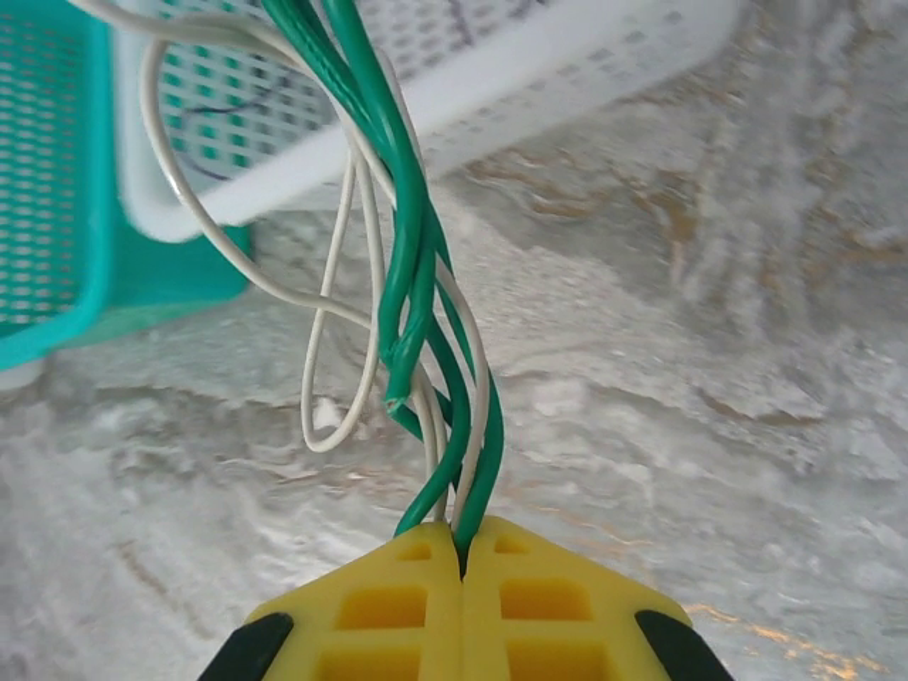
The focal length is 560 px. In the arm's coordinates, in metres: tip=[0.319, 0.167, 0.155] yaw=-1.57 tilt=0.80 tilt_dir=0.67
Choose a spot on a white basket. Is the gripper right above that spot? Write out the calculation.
White basket: pixel (493, 71)
Going straight down, the gripper lands at: (660, 480)
Offset right in the picture ~ -0.007 m
Offset up in the picture ~ 0.109 m
Picture right, in the arm's axes = (cos(yaw), sin(yaw)) = (cos(-1.57), sin(-1.57)) = (0.001, -1.000)
Picture up, in the arm's axes = (-sin(yaw), cos(yaw)) = (1.000, 0.001)
Move = offset right * picture right + offset up * picture up = -0.007 * (0.001, -1.000) + 0.109 * (1.000, 0.001) = (0.109, 0.007) m
Goal = tip + move = (0.319, 0.167) + (0.109, 0.007) = (0.428, 0.174) m
Length of the move = sqrt(0.109**2 + 0.007**2) = 0.109 m
Lined up (within 0.02 m)? 0.109 >= 0.02, so no
